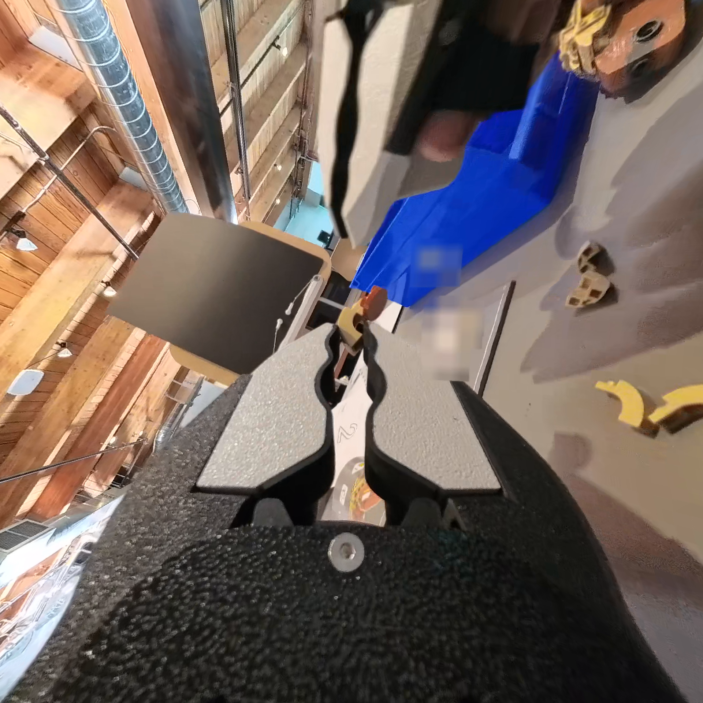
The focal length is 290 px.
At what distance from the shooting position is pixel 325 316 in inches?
108.32

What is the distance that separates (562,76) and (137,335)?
571.9 centimetres

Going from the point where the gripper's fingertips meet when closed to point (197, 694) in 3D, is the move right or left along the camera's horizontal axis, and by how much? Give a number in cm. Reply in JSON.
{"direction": "left", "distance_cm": 1.8}

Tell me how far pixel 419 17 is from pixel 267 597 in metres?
0.160

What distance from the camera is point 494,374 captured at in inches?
8.46

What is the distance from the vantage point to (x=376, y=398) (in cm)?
8.9

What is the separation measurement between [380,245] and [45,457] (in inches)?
202.41

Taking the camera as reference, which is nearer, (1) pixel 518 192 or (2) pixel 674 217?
(2) pixel 674 217

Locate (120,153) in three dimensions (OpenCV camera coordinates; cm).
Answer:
(-236.2, -202.5, 301.8)

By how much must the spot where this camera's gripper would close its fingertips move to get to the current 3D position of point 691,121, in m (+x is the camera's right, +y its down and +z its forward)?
(0.184, -0.113, 0.016)

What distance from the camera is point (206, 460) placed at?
68mm

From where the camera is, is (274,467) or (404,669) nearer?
(404,669)

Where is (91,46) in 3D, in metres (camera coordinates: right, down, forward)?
(-1.431, -1.679, 1.623)

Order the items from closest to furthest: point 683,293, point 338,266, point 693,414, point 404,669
point 404,669 < point 693,414 < point 683,293 < point 338,266

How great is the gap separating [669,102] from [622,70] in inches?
1.76

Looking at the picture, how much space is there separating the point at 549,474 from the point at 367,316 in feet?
0.292

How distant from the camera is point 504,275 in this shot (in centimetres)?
26.1

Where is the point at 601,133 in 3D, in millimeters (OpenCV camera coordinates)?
(190, -166, 225)

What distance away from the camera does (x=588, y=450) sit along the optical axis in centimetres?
13.2

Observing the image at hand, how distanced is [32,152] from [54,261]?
1.305m

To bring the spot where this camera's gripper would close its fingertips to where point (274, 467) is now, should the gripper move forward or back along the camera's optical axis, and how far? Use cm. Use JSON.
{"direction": "back", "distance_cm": 7.7}

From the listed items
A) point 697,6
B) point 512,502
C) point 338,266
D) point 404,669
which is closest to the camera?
point 404,669

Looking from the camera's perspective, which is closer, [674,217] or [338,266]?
[674,217]

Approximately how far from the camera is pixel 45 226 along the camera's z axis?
2677mm

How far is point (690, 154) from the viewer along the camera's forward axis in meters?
0.150

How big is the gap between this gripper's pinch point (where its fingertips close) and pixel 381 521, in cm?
13.0

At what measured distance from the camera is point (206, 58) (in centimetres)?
206.1
